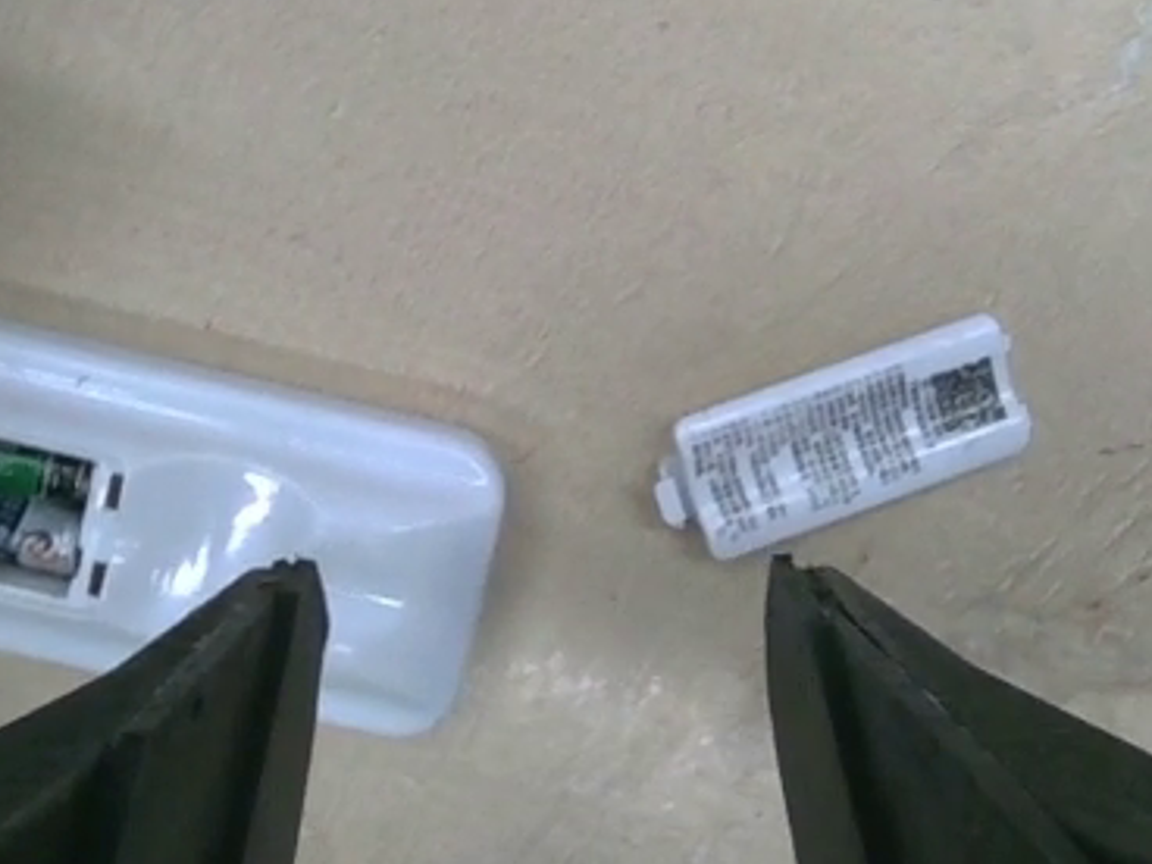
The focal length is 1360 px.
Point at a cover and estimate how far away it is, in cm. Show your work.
Pixel: (853, 433)
Edge pixels: (662, 507), (1013, 381)
Apparent size = sqrt((1013 - 662)^2 + (507 - 381)^2) = 373 px
Real size ≈ 6.1 cm
Distance from the camera = focal length * real size / apparent size = 1360 * 6.1 / 373 = 22.2 cm
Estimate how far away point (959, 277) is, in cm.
21.8
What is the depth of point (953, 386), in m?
0.22
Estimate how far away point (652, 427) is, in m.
0.22
